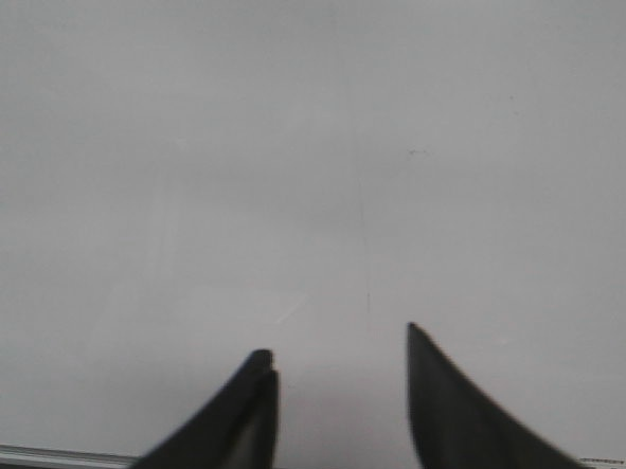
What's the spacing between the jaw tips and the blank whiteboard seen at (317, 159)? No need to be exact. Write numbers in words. Nineteen centimetres.
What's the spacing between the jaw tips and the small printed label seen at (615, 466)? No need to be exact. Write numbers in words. Thirty-five centimetres.
